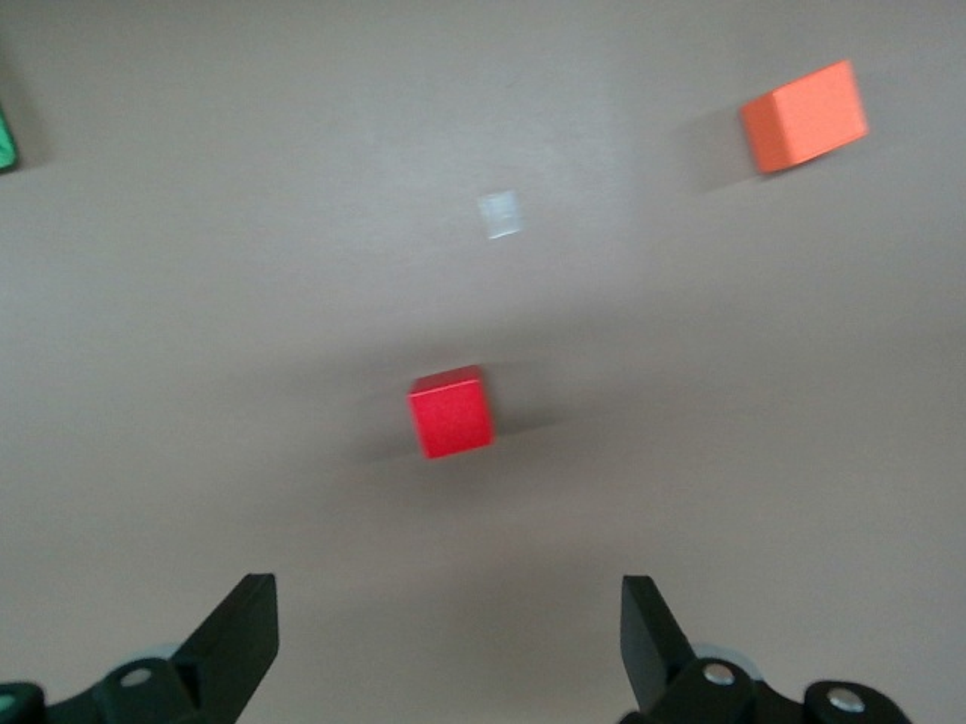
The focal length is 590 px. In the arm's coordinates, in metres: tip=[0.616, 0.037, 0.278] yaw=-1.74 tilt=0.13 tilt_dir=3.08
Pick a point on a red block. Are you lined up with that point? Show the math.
Red block: pixel (447, 400)
Spot straight below the gripper: (467, 383)
Gap right in the image ~ -0.014 m
Gap up in the image ~ -0.012 m
Image right, in the arm's axes = (cos(yaw), sin(yaw)) = (cos(-1.74), sin(-1.74)) = (-0.168, -0.986)
Image up, in the arm's axes = (-sin(yaw), cos(yaw)) = (0.986, -0.168)
Move = gap right * image right + gap up * image up = -0.014 * (-0.168, -0.986) + (-0.012) * (0.986, -0.168) = (-0.009, 0.016) m
New position = tip + move = (0.616, 0.037) + (-0.009, 0.016) = (0.607, 0.053) m
Distance to move = sqrt((-0.009)**2 + 0.016**2) = 0.018 m
Lined up (within 0.02 m)? 0.018 < 0.02, so yes
